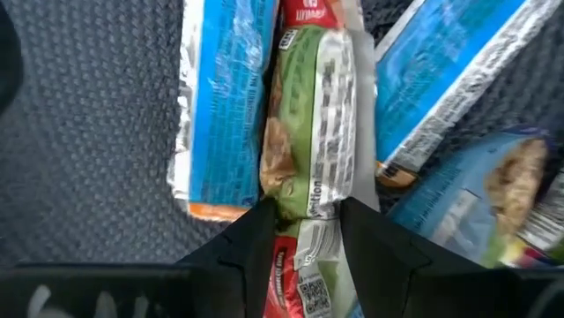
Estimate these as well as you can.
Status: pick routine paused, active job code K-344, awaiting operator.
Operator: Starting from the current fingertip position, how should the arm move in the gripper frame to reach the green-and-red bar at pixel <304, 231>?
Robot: 0.1 inches to the left; 0.0 inches down; 0.5 inches back
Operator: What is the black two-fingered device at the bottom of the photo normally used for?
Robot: Grasping and picking up objects
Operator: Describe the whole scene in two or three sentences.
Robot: Several colourful wrapped packets lie on a dark, textured surface. A black gripper reaches in from the bottom edge, with its two fingers around the green and red packet in the middle. Blue and white packets lie on either side of it.
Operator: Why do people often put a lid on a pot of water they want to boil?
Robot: To trap heat and boil faster
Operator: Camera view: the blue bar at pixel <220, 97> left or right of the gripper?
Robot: left
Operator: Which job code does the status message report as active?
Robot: The active job code is K-344.
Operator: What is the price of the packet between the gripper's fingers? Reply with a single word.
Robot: Unknown
